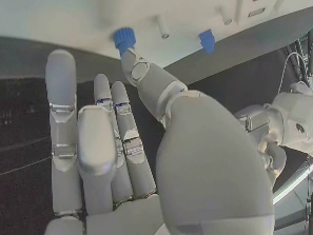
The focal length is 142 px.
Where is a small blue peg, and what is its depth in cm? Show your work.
Location: (124, 35)
Edge pixels: (115, 46), (134, 35)
Size in the image = sqrt((134 - 115)**2 + (46 - 35)**2) = 22 px
True size ~ 2.1 cm
Depth = focal length * true size / size in the image = 142 * 2.1 / 22 = 13.6 cm
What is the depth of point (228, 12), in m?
0.151
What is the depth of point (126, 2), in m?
0.099
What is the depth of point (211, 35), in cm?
18.5
